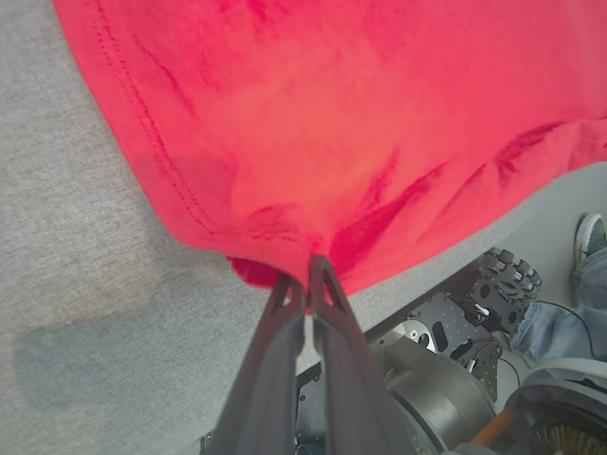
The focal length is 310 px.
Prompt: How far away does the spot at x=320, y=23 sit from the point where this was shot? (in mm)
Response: 146 mm, roughly.

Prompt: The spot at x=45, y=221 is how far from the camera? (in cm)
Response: It's about 13.2 cm away.

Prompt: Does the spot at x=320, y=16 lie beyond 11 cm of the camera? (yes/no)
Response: yes

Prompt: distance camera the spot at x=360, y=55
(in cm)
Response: 15.7 cm from the camera.

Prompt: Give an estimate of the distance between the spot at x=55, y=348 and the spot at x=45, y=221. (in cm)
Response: approx 5.9 cm

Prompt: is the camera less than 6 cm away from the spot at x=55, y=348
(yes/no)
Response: no

